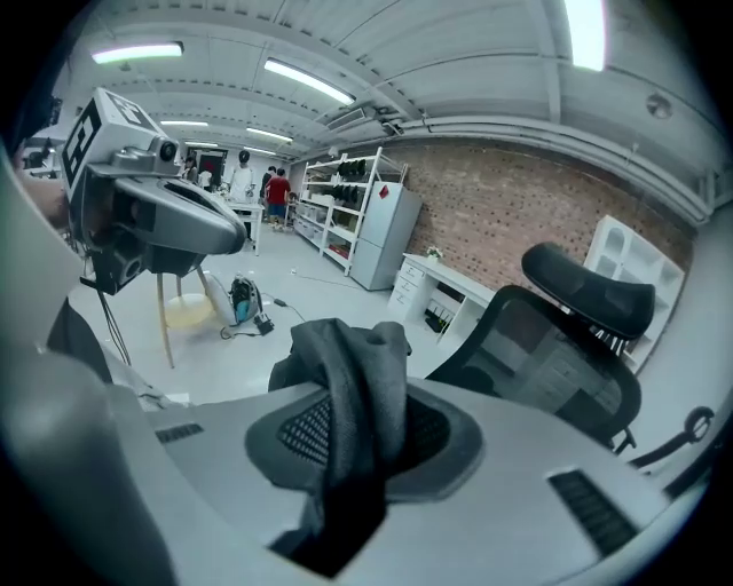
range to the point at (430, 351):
1.665 m
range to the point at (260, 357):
1.041 m
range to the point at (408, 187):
2.439 m
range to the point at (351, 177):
2.742 m
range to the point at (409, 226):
2.323 m
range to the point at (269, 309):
1.511 m
